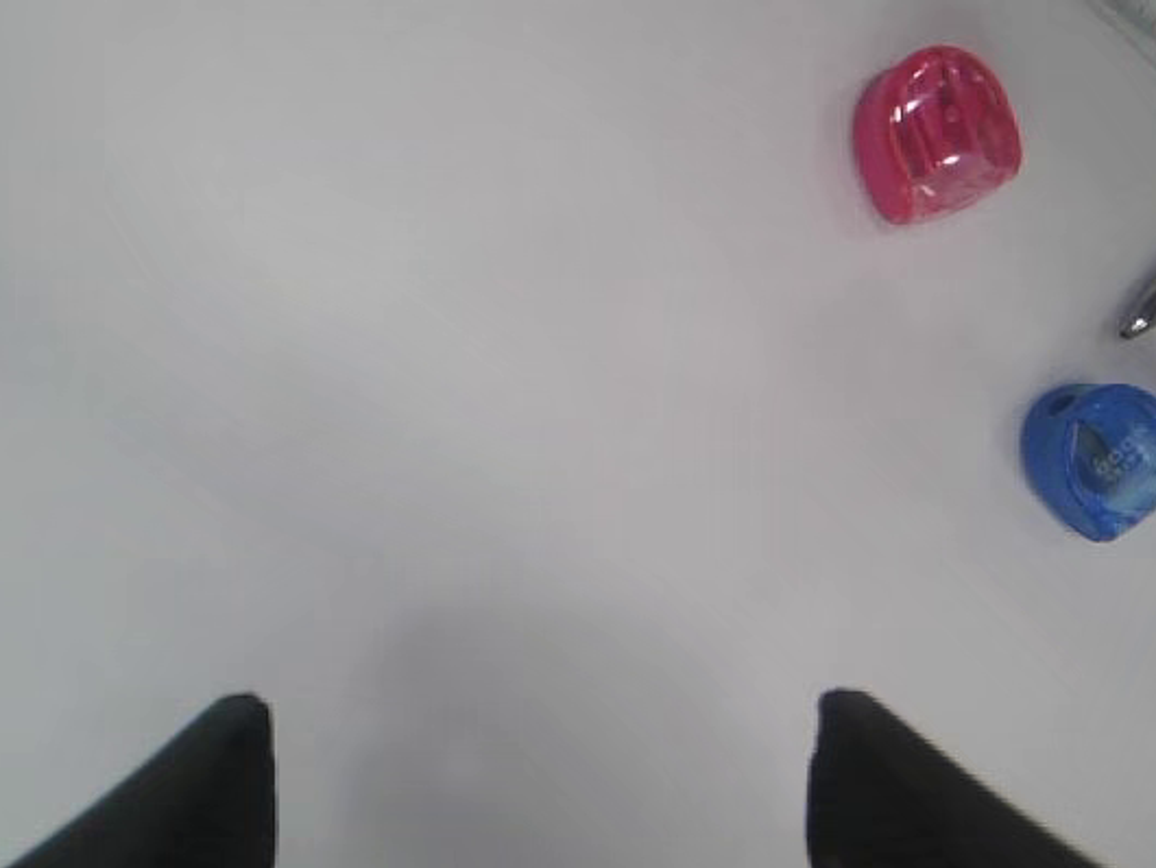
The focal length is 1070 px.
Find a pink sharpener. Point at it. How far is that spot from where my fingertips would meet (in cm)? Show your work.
Where the fingertips would meet: at (544, 771), depth ≈ 12.0 cm
Pink sharpener: at (938, 142), depth ≈ 27.5 cm
Ahead = object depth − fingertip depth = 27.5 − 12.0 = 15.5 cm
Right of the fingertips ≈ 10.3 cm
Down from the fingertips ≈ -12.0 cm
Distance = √(ahead² + right² + down²) = √(15.5² + 10.3² + (-12.0)²) = 22.1 cm
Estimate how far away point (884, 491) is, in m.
0.298
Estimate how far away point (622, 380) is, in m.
0.284
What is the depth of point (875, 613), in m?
0.301
